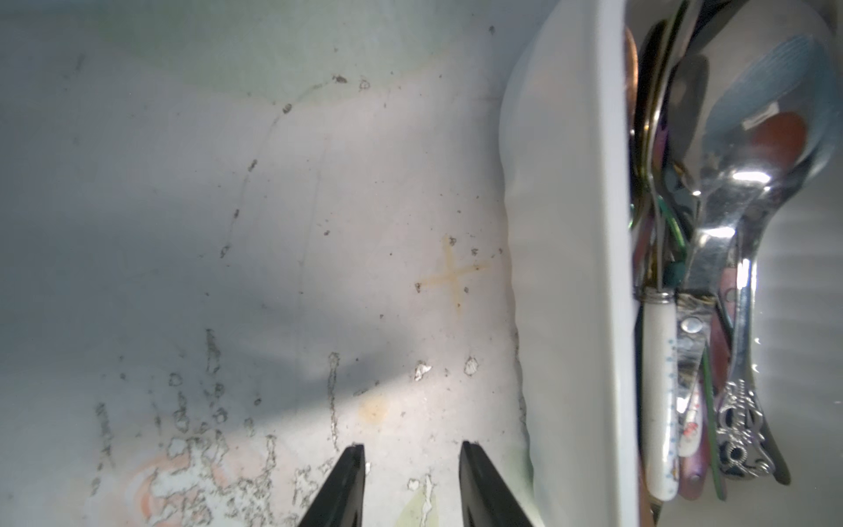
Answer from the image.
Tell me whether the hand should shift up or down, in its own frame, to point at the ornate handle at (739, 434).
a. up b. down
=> b. down
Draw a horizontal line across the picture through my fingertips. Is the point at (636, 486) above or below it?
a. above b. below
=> b. below
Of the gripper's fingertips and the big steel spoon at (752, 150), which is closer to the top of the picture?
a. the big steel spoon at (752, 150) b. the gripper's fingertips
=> a. the big steel spoon at (752, 150)
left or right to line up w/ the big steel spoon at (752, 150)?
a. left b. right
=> b. right
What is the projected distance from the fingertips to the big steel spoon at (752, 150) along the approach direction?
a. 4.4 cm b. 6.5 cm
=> a. 4.4 cm
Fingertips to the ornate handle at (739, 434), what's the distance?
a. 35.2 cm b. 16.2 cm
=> b. 16.2 cm
